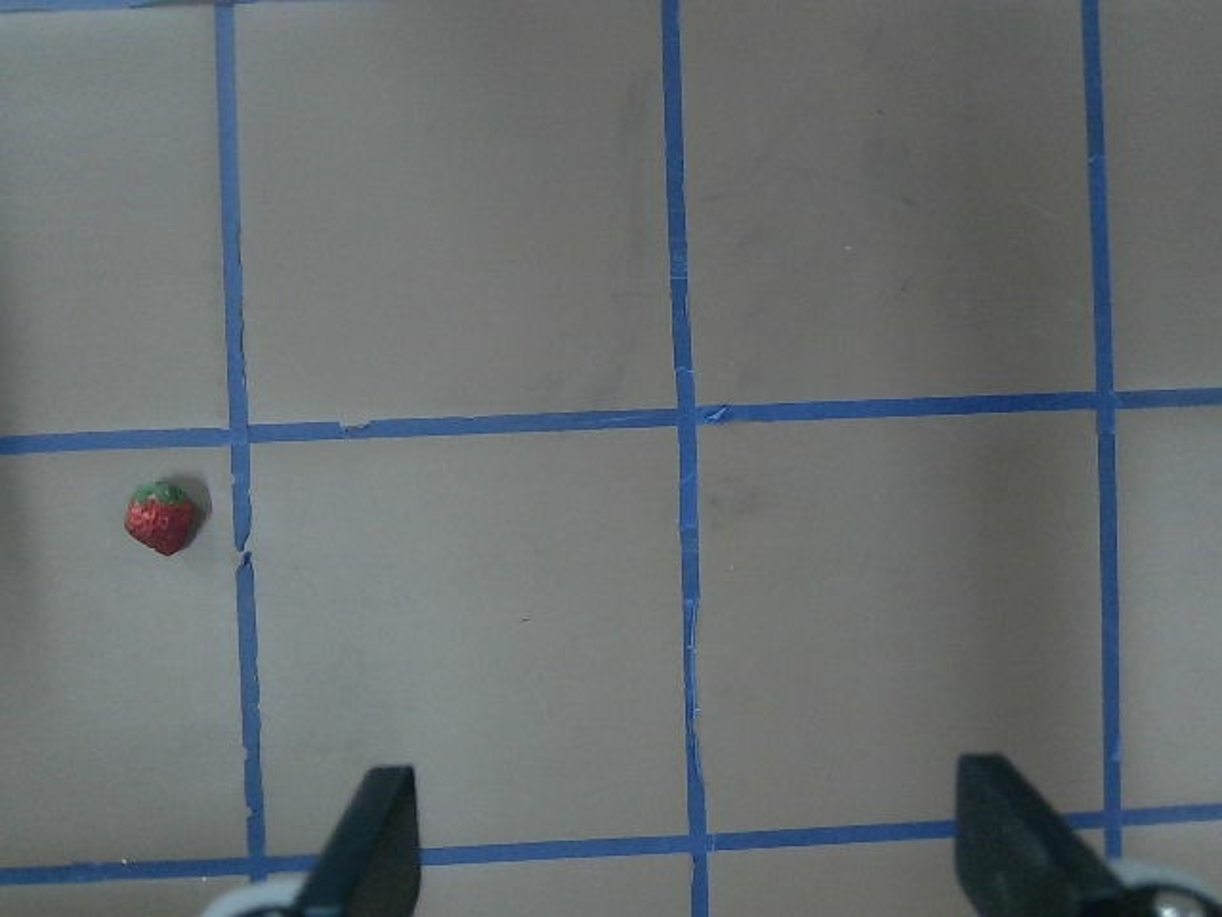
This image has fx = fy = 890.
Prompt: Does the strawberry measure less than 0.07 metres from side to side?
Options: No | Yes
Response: Yes

